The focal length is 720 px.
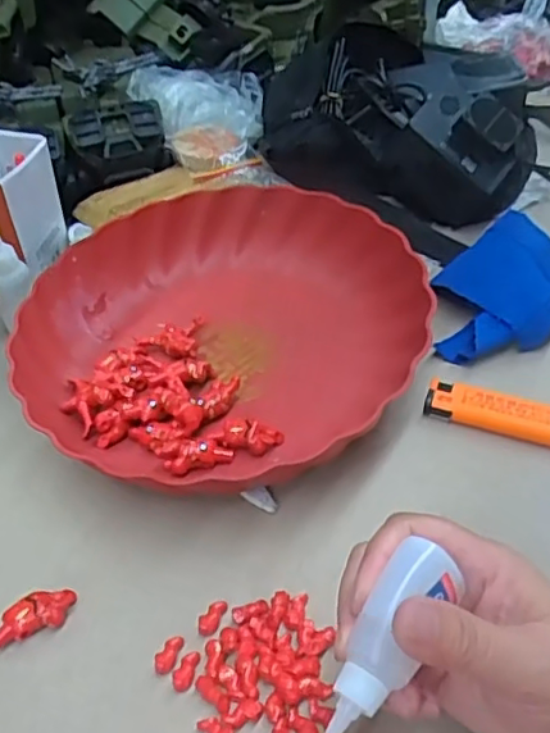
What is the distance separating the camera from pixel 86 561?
36.7 cm

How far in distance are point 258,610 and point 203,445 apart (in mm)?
100

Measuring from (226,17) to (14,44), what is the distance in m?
0.221

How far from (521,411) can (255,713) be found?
0.716 feet

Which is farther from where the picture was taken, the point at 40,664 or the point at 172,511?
the point at 172,511

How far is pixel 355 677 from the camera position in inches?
9.59

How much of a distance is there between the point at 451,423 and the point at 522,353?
0.081m

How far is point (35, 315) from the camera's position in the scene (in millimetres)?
454

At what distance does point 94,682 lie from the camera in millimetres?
321

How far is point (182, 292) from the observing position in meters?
0.511

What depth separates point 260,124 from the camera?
633 millimetres

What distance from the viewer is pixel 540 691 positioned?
0.243 metres

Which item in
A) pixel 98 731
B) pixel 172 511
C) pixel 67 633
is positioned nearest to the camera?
pixel 98 731

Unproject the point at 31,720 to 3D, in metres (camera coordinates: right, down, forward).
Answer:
(-0.109, 0.159, 0.308)

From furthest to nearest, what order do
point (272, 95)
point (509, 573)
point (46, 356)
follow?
point (272, 95) > point (46, 356) > point (509, 573)

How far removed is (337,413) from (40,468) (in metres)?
0.176

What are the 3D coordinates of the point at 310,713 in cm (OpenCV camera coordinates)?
(1.5, 14.8, 30.1)

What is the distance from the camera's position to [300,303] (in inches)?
19.39

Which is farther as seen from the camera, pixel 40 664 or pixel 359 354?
pixel 359 354

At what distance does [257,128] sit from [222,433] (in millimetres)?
329

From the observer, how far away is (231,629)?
1.087ft

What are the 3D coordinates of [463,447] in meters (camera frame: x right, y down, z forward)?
(0.106, 0.046, 0.410)

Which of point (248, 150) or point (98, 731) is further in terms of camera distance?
point (248, 150)
